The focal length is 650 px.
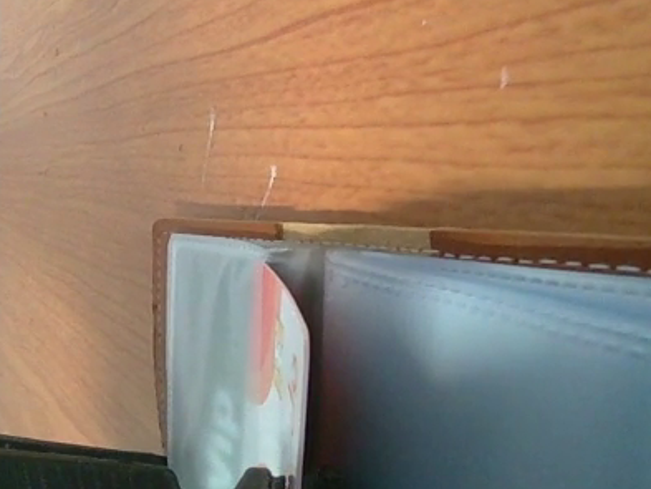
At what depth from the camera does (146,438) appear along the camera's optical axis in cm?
19.5

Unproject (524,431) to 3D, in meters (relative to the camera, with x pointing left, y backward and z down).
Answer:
(-0.023, -0.074, 0.021)

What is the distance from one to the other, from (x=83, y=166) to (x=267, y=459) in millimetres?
170

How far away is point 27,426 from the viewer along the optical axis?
0.344 m

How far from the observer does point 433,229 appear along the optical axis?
0.097 meters

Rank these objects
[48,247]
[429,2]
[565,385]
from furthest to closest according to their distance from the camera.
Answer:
[48,247], [429,2], [565,385]

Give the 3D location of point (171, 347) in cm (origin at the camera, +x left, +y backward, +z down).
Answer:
(3.8, -15.7, 2.5)

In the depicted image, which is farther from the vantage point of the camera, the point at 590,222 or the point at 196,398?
the point at 196,398

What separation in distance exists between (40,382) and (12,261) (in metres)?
0.092

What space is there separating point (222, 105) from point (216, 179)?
0.017 meters

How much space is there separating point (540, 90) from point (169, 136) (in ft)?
0.391

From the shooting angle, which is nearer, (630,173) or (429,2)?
(630,173)

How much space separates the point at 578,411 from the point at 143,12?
0.570ft

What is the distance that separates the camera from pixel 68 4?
26.5 centimetres

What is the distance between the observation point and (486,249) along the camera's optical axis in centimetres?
8.9

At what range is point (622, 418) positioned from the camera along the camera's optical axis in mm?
65

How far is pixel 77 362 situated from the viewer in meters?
0.258

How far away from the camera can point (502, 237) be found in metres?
0.087

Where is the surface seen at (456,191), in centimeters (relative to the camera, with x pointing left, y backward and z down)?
(-1.8, -9.3, -0.7)

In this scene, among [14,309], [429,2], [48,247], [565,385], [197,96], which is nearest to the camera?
[565,385]

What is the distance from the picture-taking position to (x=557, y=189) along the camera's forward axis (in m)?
0.080

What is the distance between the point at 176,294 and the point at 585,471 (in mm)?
107
